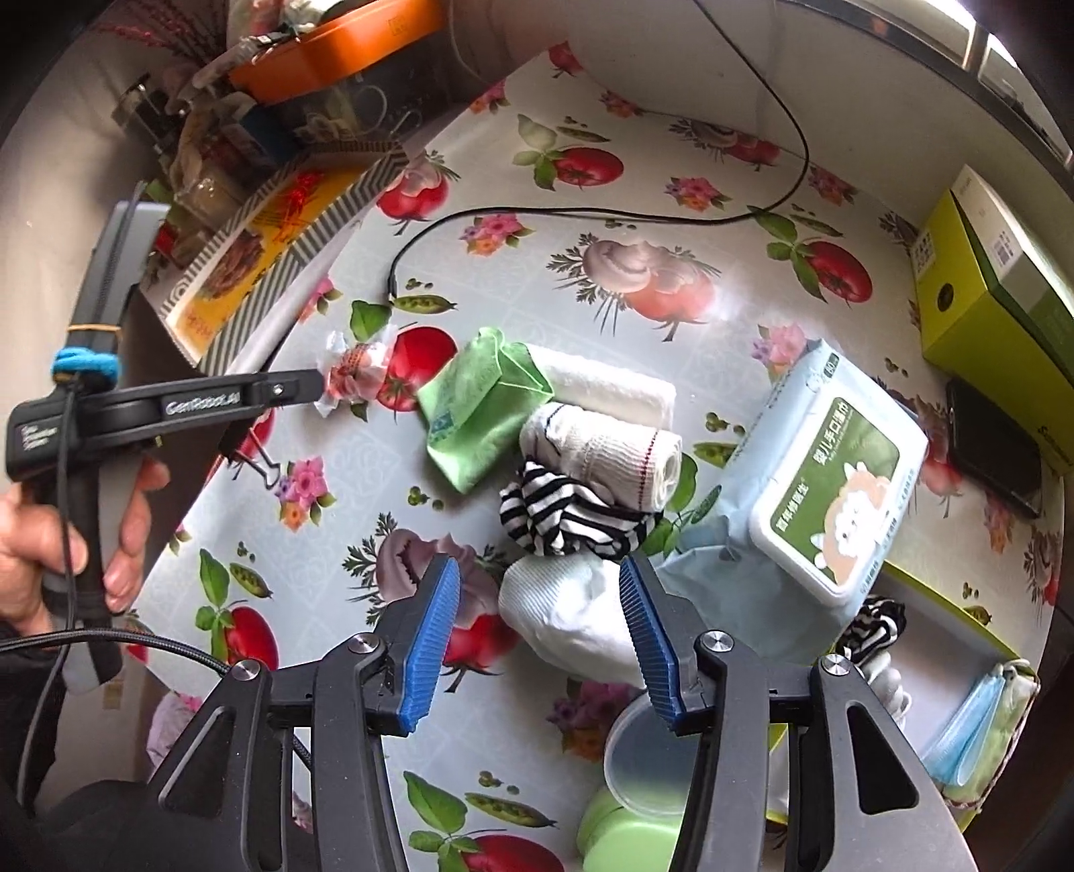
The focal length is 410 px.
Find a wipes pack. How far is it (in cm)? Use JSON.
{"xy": [785, 558], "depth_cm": 14.4}
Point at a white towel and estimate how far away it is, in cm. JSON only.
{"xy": [636, 398], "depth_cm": 20.7}
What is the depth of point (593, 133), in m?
0.332
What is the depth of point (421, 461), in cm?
25.6
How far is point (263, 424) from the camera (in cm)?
29.2
